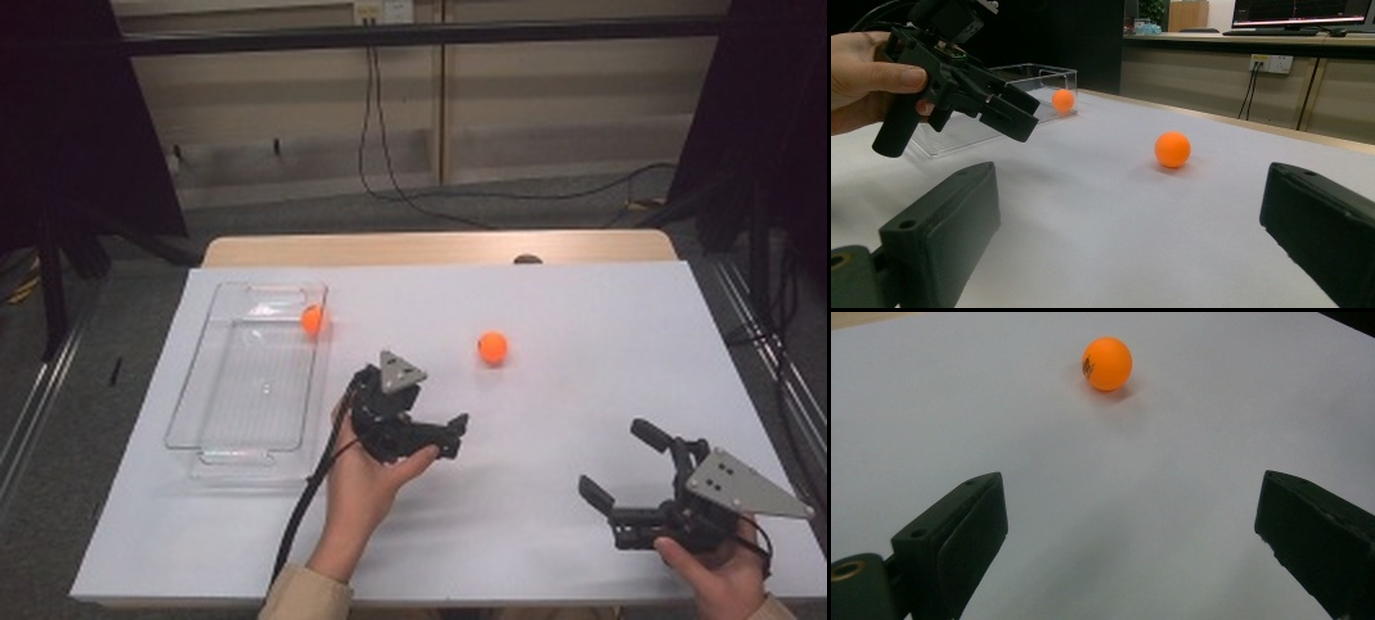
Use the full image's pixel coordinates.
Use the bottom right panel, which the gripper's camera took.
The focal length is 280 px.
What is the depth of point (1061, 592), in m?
0.140
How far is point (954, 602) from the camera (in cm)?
6.4
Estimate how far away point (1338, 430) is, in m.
0.235
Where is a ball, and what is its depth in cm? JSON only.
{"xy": [1107, 363], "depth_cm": 20.6}
